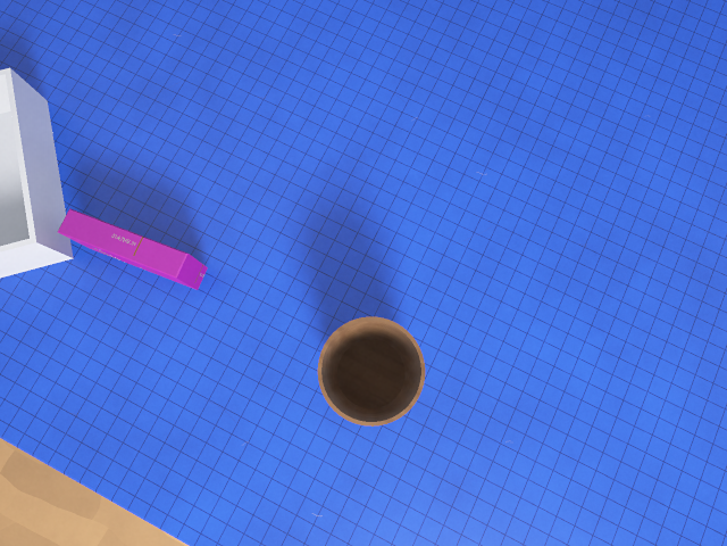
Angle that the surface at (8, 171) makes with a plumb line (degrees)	90 degrees
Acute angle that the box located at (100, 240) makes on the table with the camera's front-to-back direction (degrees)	66 degrees
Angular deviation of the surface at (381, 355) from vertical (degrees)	90 degrees
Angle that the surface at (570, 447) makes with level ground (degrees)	0 degrees
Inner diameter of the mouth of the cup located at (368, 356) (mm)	55 millimetres
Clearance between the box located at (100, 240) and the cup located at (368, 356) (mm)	107 millimetres
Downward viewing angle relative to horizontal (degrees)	78 degrees
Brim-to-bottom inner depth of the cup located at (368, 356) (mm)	71 millimetres
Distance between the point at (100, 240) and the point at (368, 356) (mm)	190 millimetres
